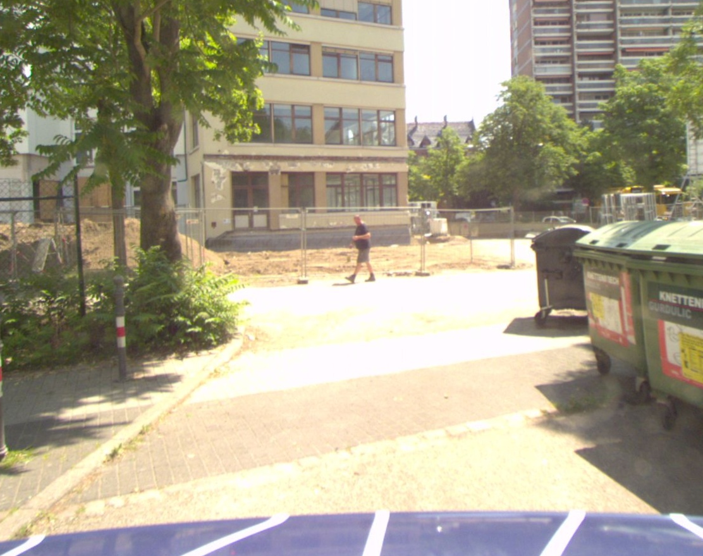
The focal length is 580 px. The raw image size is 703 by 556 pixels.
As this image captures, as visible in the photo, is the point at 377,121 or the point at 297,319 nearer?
the point at 297,319

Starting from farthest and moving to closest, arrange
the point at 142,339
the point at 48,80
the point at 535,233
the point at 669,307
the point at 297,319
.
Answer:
the point at 535,233, the point at 297,319, the point at 142,339, the point at 48,80, the point at 669,307

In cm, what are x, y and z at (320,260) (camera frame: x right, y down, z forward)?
(-111, -78, 2356)

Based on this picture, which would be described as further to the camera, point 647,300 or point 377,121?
point 377,121

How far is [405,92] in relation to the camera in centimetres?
3717

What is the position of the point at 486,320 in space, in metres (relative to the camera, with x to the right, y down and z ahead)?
(2.28, 0.68, 9.49)

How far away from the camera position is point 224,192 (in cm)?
3323

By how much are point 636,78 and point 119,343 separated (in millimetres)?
38960

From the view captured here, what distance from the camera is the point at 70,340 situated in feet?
22.1

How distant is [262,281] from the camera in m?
15.4

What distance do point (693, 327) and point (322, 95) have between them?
33.9 meters

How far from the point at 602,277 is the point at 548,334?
373cm

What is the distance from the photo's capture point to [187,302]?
286 inches

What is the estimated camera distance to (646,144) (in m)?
34.2

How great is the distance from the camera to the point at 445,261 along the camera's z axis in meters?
21.9

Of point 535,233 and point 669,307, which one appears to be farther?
point 535,233

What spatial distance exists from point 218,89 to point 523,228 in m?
37.4

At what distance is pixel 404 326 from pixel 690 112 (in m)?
6.97

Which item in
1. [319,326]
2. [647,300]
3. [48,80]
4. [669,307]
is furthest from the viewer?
[319,326]

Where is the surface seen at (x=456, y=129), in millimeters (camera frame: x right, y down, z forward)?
(10707, -14775, 55709)

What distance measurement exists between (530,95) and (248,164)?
25.6 m

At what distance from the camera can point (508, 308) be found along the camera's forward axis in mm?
10782

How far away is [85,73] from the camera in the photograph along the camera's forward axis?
18.1 ft
